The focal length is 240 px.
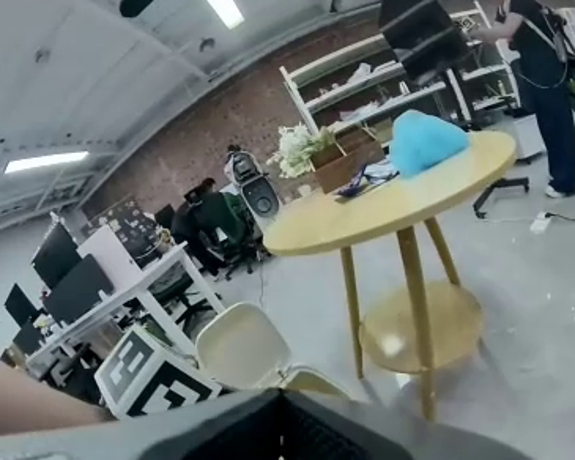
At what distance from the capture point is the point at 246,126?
142.93 inches

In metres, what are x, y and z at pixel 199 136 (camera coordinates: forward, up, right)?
(3.712, 1.557, -1.409)

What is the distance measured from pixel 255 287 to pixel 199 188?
4.372 ft

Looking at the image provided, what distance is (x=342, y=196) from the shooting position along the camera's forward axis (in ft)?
1.692

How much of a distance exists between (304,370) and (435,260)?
1.147 metres

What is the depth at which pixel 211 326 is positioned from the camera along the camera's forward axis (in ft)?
1.534

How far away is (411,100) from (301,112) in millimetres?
1590

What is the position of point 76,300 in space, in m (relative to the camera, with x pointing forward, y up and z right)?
(1.107, -0.374, -1.286)

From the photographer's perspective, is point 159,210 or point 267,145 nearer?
point 267,145

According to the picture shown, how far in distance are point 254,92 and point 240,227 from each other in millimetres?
2193

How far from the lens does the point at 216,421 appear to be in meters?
0.059

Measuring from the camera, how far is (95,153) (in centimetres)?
316.1

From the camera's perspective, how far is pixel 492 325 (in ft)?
2.354

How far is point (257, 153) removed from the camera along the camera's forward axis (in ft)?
12.189

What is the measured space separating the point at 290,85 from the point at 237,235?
197.2 cm

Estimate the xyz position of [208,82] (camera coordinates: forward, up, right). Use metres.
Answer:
(3.423, 2.328, -1.188)

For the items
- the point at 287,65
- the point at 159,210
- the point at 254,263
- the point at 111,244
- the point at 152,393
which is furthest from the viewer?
the point at 159,210

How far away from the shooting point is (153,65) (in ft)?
8.505

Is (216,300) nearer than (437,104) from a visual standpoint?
Yes

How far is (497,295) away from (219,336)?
44.74 inches

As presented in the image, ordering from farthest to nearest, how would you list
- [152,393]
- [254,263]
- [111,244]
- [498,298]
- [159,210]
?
[159,210] > [254,263] > [111,244] > [498,298] > [152,393]

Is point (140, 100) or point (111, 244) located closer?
point (111, 244)

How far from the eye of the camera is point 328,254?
7.075ft
